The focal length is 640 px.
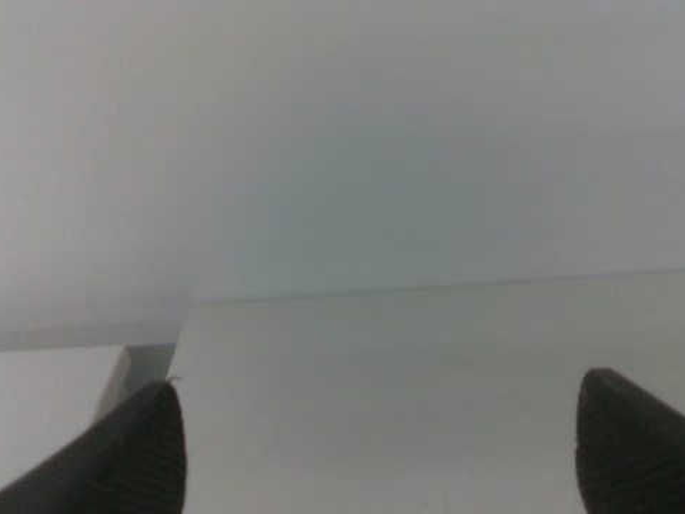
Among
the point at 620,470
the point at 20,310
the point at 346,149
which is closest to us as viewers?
the point at 620,470

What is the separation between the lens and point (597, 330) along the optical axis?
2.029 feet

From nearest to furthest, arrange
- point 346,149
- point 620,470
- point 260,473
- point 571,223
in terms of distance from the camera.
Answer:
point 620,470 < point 260,473 < point 346,149 < point 571,223

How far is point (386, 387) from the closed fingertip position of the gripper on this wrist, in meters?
0.478

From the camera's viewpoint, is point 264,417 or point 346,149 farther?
point 346,149

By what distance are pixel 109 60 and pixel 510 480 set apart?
0.483 meters

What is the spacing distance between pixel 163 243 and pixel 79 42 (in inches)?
8.12

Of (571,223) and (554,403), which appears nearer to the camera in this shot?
(554,403)

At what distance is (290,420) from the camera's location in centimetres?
56.9

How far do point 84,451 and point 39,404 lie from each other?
1.934ft

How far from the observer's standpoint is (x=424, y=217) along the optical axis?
655 millimetres

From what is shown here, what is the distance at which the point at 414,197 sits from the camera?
0.641 m

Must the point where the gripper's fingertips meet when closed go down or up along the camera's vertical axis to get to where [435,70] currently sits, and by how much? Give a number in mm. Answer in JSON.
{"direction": "up", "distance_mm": 194}

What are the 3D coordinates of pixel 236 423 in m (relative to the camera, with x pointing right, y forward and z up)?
(-0.093, 0.572, -0.146)

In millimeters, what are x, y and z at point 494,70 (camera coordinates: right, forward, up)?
(134, 568, 165)

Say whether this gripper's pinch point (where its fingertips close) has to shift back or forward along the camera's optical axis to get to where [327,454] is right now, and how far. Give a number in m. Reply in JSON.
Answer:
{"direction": "forward", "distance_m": 0.415}

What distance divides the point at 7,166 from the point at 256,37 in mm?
272

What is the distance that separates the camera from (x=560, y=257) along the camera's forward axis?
26.88 inches

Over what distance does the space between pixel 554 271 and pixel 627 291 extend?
76 millimetres

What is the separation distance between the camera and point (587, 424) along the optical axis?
11.2 cm

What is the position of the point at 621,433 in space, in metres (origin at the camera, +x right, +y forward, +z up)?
(0.043, 0.099, -0.027)

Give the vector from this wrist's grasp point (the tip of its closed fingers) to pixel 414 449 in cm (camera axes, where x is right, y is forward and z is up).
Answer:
(5.1, 40.9, -12.8)

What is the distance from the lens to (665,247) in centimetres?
67.4

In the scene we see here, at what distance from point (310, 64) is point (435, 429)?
333 millimetres

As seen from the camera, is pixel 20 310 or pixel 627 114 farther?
pixel 20 310

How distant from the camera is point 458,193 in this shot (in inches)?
25.13

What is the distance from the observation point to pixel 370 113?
59.2cm
